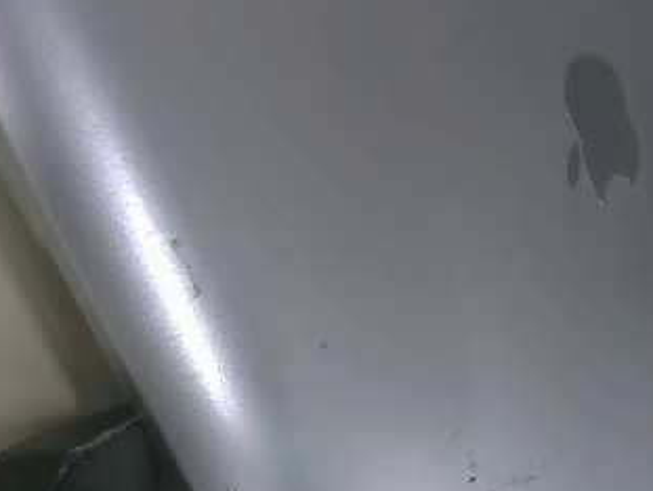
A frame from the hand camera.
Question: What's the z-distance of the surface at (204, 380) from the camera? I need it in mm.
Answer: It's about 89 millimetres away.

Question: Work out whether the surface at (481, 240) or the surface at (78, 261) is the more distant one.
Answer: I think the surface at (481, 240).

Question: Which one is more in the foreground, the surface at (473, 139) or the surface at (238, 387)?
Answer: The surface at (238, 387), it seems.

Question: Where along the depth axis is the surface at (129, 204), counting from the camera? I need it in mm.
Answer: About 86 millimetres.

Question: Camera distance of the surface at (148, 309)? I need it in mm.
Answer: Its depth is about 87 millimetres.

Question: How far is it from the surface at (473, 139) over to the surface at (481, 240)? I need it in mm.
Answer: My estimate is 15 millimetres.

Question: Please compute the straight-line distance between the surface at (148, 309) and the surface at (204, 380). I need it in mm.
Answer: My estimate is 10 millimetres.

